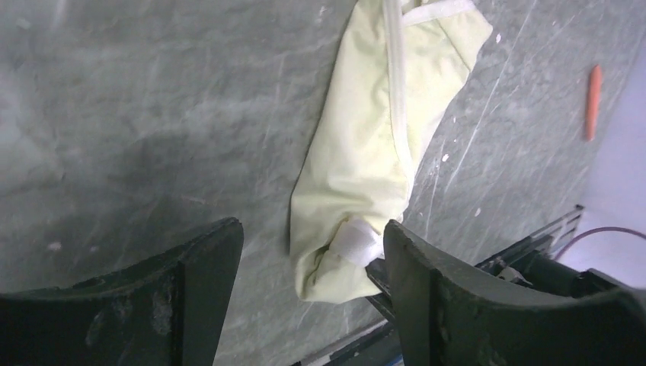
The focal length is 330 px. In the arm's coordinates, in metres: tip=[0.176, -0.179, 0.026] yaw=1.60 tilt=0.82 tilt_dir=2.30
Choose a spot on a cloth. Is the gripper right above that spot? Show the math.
Cloth: at (407, 56)
Going straight down, the gripper lands at: (282, 206)
Gap right in the image ≈ 0.071 m
Gap up in the image ≈ 0.070 m
Image right, in the arm's axes = (cos(yaw), sin(yaw)) = (cos(1.60), sin(1.60)) = (-0.029, 1.000)
Image up, in the arm's axes = (-sin(yaw), cos(yaw)) = (-1.000, -0.029)
Move = gap right * image right + gap up * image up = 0.071 * (-0.029, 1.000) + 0.070 * (-1.000, -0.029) = (-0.072, 0.069) m
Target = tip + move = (0.176, -0.179) + (-0.072, 0.069) = (0.104, -0.110) m
Distance to move = sqrt((-0.072)^2 + 0.069^2) = 0.100 m
Lined up (within 0.02 m)? 0.100 >= 0.02, so no
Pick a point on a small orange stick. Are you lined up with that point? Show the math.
Small orange stick: at (595, 75)
Going straight down, the gripper lands at: (282, 206)
Gap right in the image ≈ 0.444 m
Gap up in the image ≈ 0.048 m
Image right, in the arm's axes = (cos(yaw), sin(yaw)) = (cos(1.60), sin(1.60)) = (-0.029, 1.000)
Image up, in the arm's axes = (-sin(yaw), cos(yaw)) = (-1.000, -0.029)
Move = gap right * image right + gap up * image up = 0.444 * (-0.029, 1.000) + 0.048 * (-1.000, -0.029) = (-0.061, 0.443) m
Target = tip + move = (0.176, -0.179) + (-0.061, 0.443) = (0.115, 0.264) m
Distance to move = sqrt((-0.061)^2 + 0.443^2) = 0.447 m
Lined up (within 0.02 m)? 0.447 >= 0.02, so no
